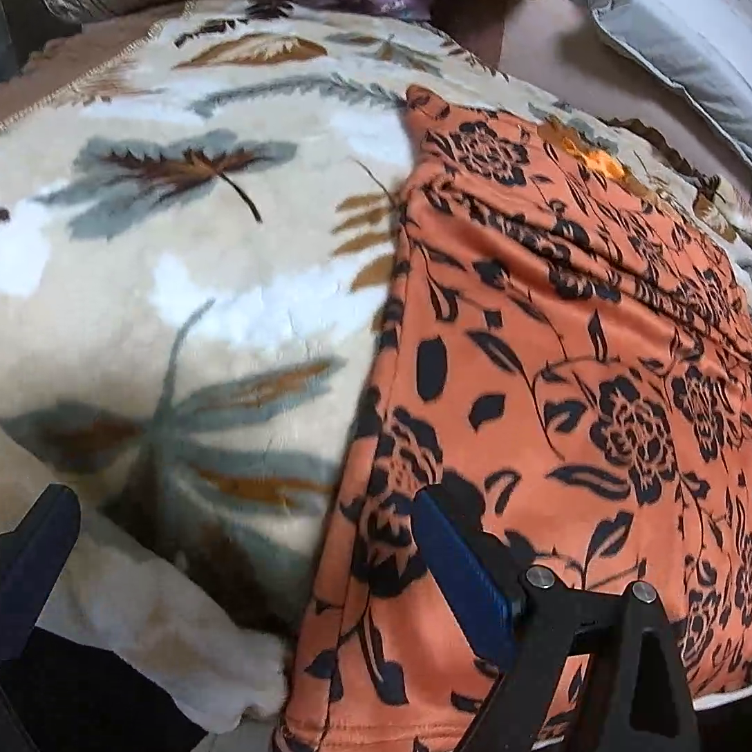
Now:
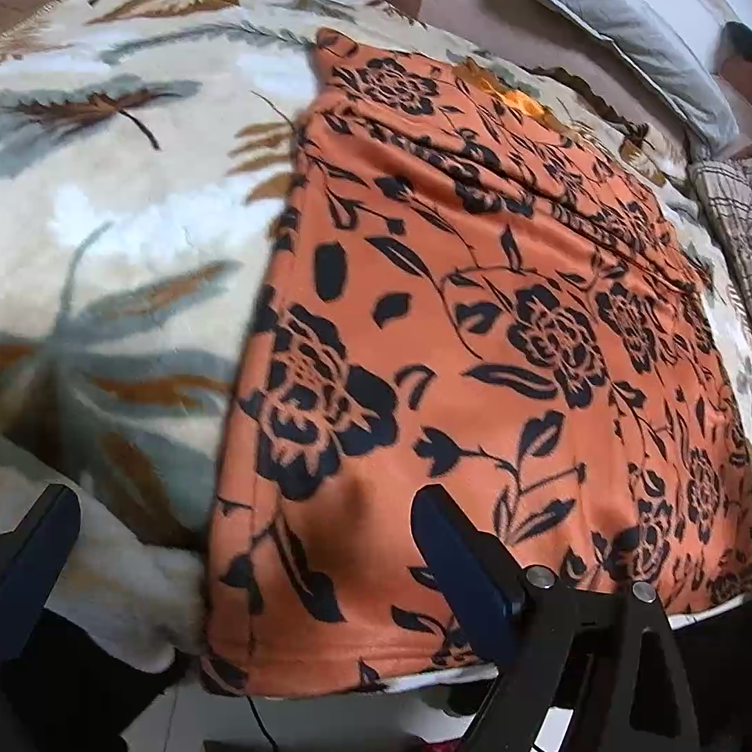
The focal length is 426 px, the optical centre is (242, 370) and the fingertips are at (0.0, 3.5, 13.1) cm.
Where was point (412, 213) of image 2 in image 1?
[508, 302]
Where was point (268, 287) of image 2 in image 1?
[373, 388]
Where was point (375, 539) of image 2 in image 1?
[449, 634]
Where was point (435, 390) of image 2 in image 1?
[519, 493]
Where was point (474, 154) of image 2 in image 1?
[565, 231]
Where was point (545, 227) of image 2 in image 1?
[630, 311]
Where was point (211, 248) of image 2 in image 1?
[317, 341]
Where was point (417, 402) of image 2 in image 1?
[503, 506]
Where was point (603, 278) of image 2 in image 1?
[679, 362]
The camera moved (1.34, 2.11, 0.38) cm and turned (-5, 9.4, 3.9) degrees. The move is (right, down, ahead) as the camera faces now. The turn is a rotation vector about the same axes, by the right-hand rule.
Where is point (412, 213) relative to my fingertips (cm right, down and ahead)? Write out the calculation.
Same point in image 1: (508, 302)
Lens distortion: too large to triangulate
Depth by eye: about 19.4 cm
Right of the camera: about 8.7 cm
Down from the camera: about -8.0 cm
From the fingertips = (right, down, depth) - fingertips = (8.7, -8.0, 19.4) - (0.0, 3.5, 13.1) = (8.7, -11.5, 6.3) cm
Between the fingers? no
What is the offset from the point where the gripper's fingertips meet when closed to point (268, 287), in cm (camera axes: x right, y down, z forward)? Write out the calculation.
Same point in image 1: (373, 388)
Lens distortion: small
Without the rotation = (373, 388) rotated by (5, -9.4, -3.9) degrees = (299, 344)
Shift in y = 344 - 287 = 57 px
Pixels from centre = 344 - 370 = -26 px
Depth = (focal length * move down - pixels from centre * move ahead) / shift = (426 * 2.11 - (-26) * 0.38) / 57 = (898.86 - (-9.88)) / 57 = 908.74 / 57 = 15.9 cm
Right of the camera = (x - centre x) * depth / focal length = (268 - 242) * 15.9 / 426 = 1.0 cm
Down from the camera = (y - centre y) * depth / focal length = (287 - 370) * 15.9 / 426 = -3.1 cm
From the fingertips = (right, down, depth) - fingertips = (1.0, -3.1, 15.9) - (0.0, 3.5, 13.1) = (1.0, -6.6, 2.8) cm
Between the fingers? no
